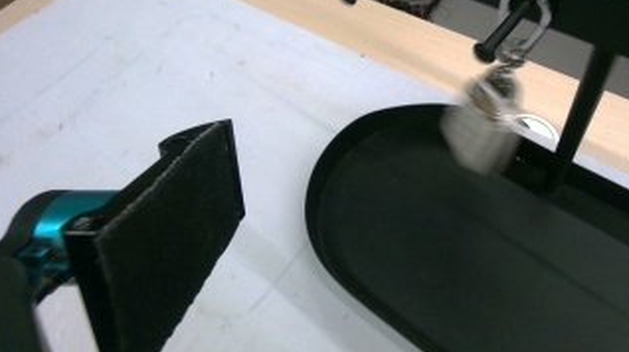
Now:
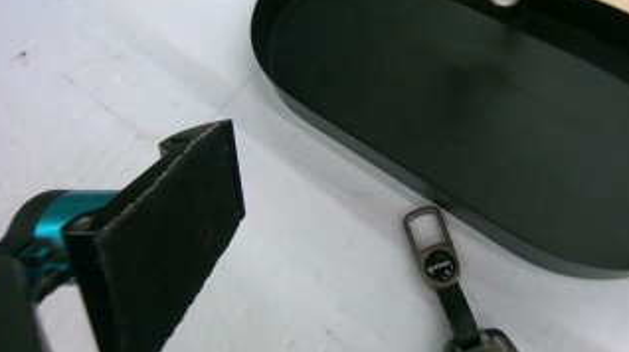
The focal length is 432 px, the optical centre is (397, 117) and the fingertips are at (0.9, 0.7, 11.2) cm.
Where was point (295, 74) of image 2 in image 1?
[343, 246]
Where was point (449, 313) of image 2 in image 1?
out of view
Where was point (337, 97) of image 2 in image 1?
[384, 274]
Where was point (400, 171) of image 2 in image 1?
out of view
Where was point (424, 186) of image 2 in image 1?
out of view
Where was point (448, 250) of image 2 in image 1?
out of view
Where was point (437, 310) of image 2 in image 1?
out of view
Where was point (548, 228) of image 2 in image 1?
out of view
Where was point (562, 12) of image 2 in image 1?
[595, 191]
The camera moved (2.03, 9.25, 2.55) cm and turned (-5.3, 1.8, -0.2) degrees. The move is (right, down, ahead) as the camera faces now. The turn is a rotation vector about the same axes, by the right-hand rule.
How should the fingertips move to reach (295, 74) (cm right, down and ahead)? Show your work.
Match in image 1: (343, 246)
Lens distortion: small
With the camera's turn undone = (343, 246) rotated by (5.3, -1.8, 0.2) degrees = (330, 204)
Disparity in y = 204 - 74 = 130 px
Pixels from centre = 204 - 117 = 87 px
Depth = (focal length · move down - pixels from centre · move ahead) / disparity = (432 · 9.25 - 87 · 2.55) / 130 = (3996 - 221.85) / 130 = 3774.15 / 130 = 29.0 cm
Right of the camera = (x - centre x) · depth / focal length = (295 - 397) · 29.0 / 432 = -6.8 cm
Down from the camera = (y - centre y) · depth / focal length = (74 - 117) · 29.0 / 432 = -2.9 cm
Offset = (right, down, depth) - fingertips = (-6.8, -2.9, 29.0) - (0.9, 0.7, 11.2) = (-7.7, -3.6, 17.8) cm
Is that point where the fingertips would close? no
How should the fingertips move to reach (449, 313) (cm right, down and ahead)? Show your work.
Match in image 1: out of view, so can't triangulate
Depth by eye ≈ 20.1 cm
Right of the camera = (x - centre x) · depth / focal length = (449 - 397) · 20.1 / 432 = 2.4 cm
Down from the camera = (y - centre y) · depth / focal length = (313 - 117) · 20.1 / 432 = 9.1 cm
Offset = (right, down, depth) - fingertips = (2.4, 9.1, 20.1) - (0.9, 0.7, 11.2) = (1.5, 8.4, 8.9) cm
Is that point where the fingertips would close? no
